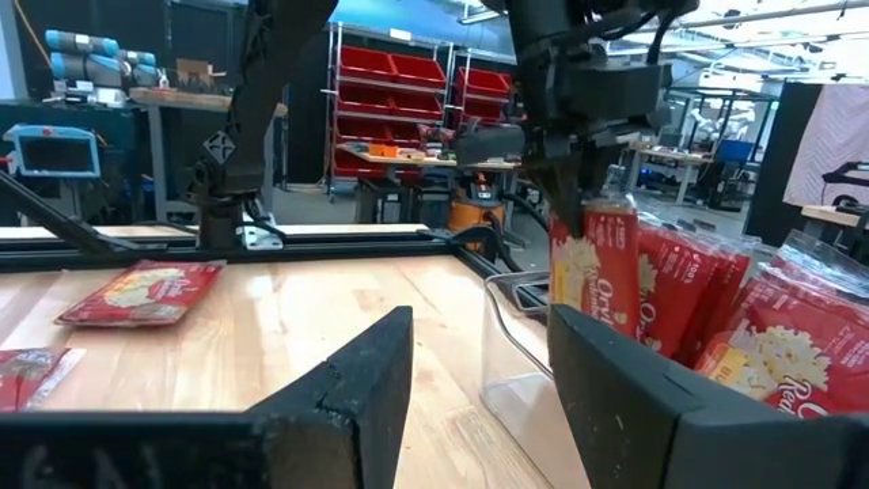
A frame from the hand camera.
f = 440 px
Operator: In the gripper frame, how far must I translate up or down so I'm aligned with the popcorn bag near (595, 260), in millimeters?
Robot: Down by 77 mm
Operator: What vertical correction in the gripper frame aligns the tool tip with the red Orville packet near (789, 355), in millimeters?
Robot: Down by 100 mm
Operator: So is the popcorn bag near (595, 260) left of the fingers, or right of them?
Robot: Right
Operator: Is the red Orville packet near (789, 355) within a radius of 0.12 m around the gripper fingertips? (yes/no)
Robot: No
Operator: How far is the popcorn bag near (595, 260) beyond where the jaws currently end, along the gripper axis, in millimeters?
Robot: 228 mm
